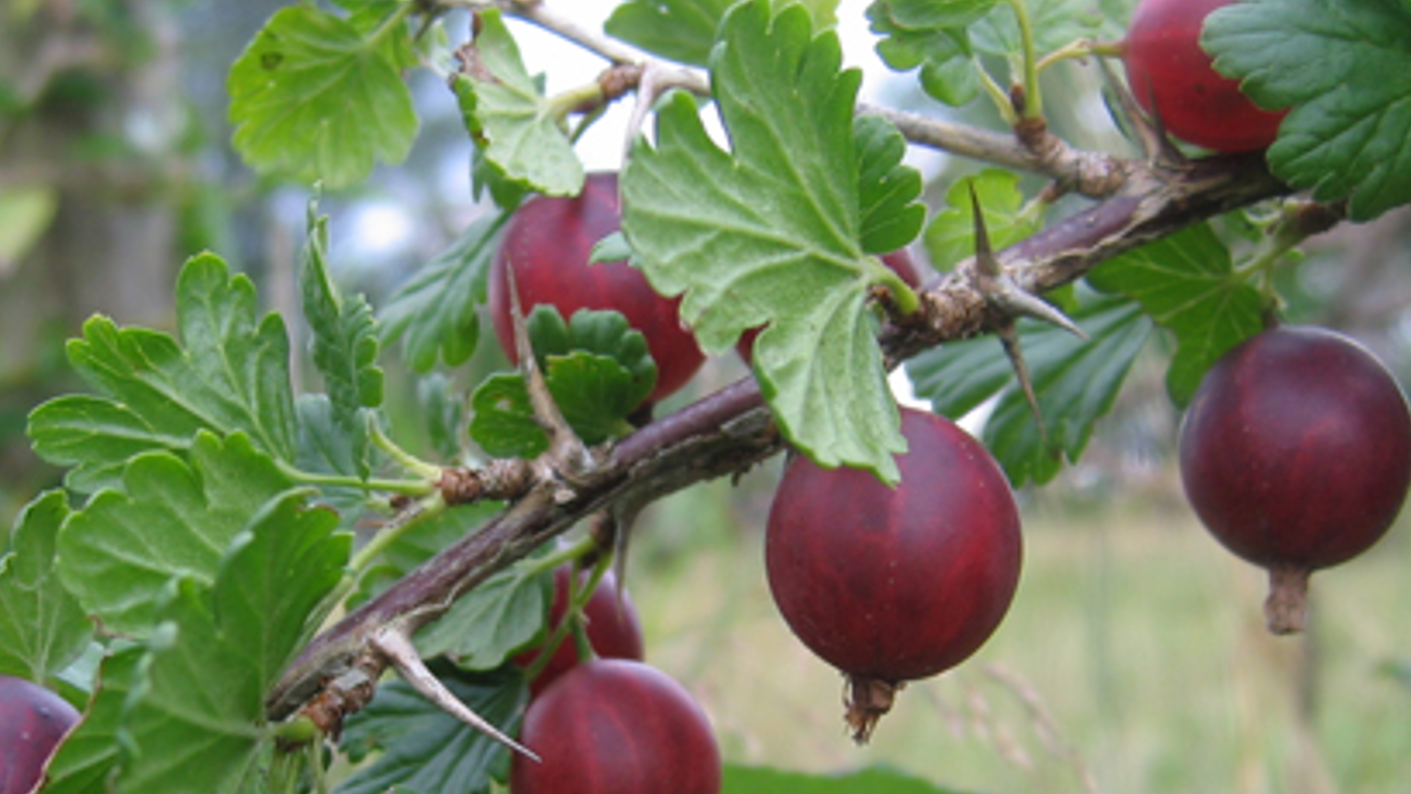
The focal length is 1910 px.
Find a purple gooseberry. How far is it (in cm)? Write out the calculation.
Pixel: (895, 560)
Edges: (833, 664), (971, 436)
Size in pixels = sqrt((971 - 833)^2 + (664 - 436)^2) = 267 px
Physical size ≈ 1.5 cm
Distance = focal length * physical size / size in pixels = 1910 * 1.5 / 267 = 10.7 cm
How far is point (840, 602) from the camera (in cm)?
11.0
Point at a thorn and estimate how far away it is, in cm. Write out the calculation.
Pixel: (432, 685)
Edges: (374, 636), (536, 757)
Size in pixels = sqrt((536 - 374)^2 + (757 - 636)^2) = 202 px
Physical size ≈ 1.1 cm
Distance = focal length * physical size / size in pixels = 1910 * 1.1 / 202 = 10.4 cm
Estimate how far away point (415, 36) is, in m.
0.140
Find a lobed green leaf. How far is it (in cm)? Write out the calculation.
Pixel: (777, 229)
Edges: (726, 15), (836, 464)
Size in pixels = sqrt((836 - 726)^2 + (464 - 15)^2) = 462 px
Physical size ≈ 2.6 cm
Distance = focal length * physical size / size in pixels = 1910 * 2.6 / 462 = 10.7 cm
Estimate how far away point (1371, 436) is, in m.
0.127
